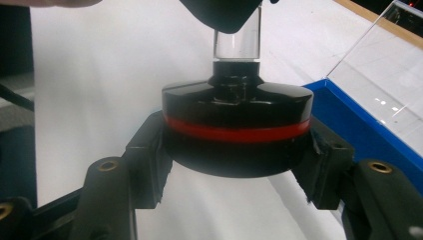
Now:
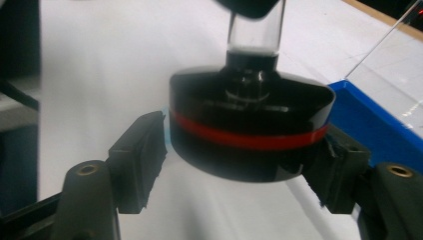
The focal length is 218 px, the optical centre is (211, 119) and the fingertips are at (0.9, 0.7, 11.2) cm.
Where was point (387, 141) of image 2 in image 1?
[361, 136]
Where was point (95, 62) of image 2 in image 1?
[90, 64]
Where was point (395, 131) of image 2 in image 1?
[370, 127]
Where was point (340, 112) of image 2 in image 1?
[321, 109]
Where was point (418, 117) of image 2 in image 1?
[392, 113]
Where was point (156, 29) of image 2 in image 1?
[151, 32]
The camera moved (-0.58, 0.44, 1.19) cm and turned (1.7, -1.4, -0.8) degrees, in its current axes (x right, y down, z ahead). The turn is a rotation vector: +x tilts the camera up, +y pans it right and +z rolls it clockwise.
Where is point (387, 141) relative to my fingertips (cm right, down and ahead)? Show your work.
Same point in image 1: (361, 136)
Lens distortion: small
Corrected for the turn = (361, 136) rotated by (-1.7, 1.4, 0.8) degrees = (369, 145)
Disparity in x = 369 - 387 = -18 px
Pixels from centre = 369 - 211 = 158 px
Depth = (focal length × move right - pixels from centre × move ahead) / disparity = (218 × (-0.58) - 158 × 1.19) / (-18) = (-126.44 - 188.02) / (-18) = -314.46 / (-18) = 17.5 cm
Right of the camera ≈ 14.4 cm
Down from the camera ≈ 1.7 cm
Offset = (right, down, depth) - fingertips = (14.4, 1.7, 17.5) - (0.9, 0.7, 11.2) = (13.5, 1.0, 6.3) cm
If I closed now, would that point be between the fingertips? no
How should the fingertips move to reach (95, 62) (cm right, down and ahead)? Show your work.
Same point in image 1: (90, 64)
Lens distortion: small
Corrected for the turn = (90, 64) rotated by (-1.7, 1.4, 0.8) degrees = (98, 70)
Disparity in y = 70 - 62 = 8 px, too small to triangulate
Depth ≈ 22.7 cm
Right of the camera = (x - centre x) × depth / focal length = (95 - 211) × 22.7 / 218 = -12.1 cm
Down from the camera = (y - centre y) × depth / focal length = (62 - 119) × 22.7 / 218 = -5.9 cm
Offset = (right, down, depth) - fingertips = (-12.1, -5.9, 22.7) - (0.9, 0.7, 11.2) = (-13.0, -6.6, 11.5) cm
If I closed now, would that point be between the fingertips? no
